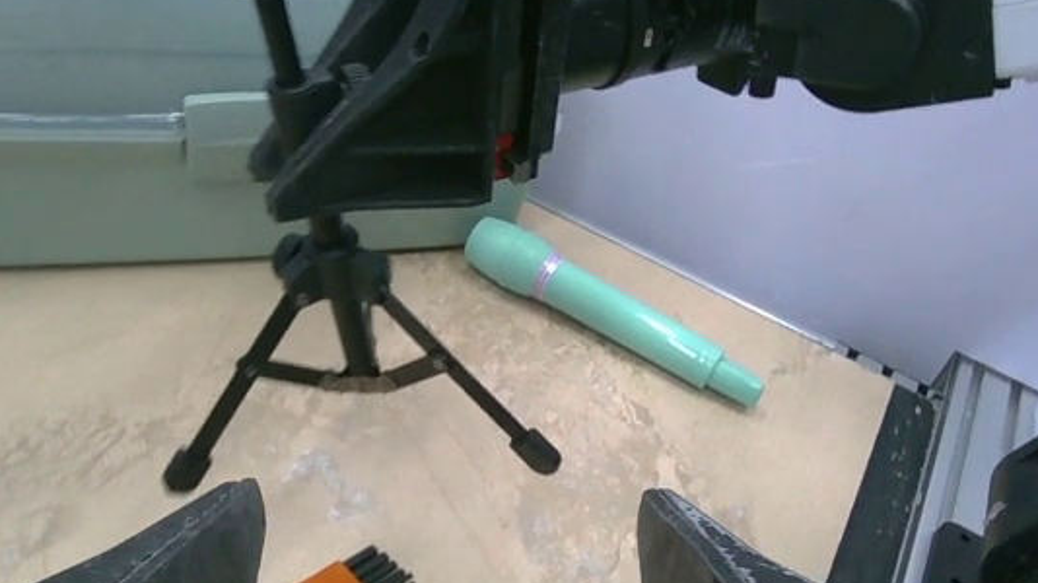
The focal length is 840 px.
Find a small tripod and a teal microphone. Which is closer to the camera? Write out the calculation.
Small tripod: at (333, 273), depth ≈ 36.0 cm
Teal microphone: at (512, 255), depth ≈ 61.0 cm
Compare the depths: 36.0 < 61.0
Answer: small tripod
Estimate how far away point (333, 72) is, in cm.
29.4
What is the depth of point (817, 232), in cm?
67.5
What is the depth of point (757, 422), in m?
0.58
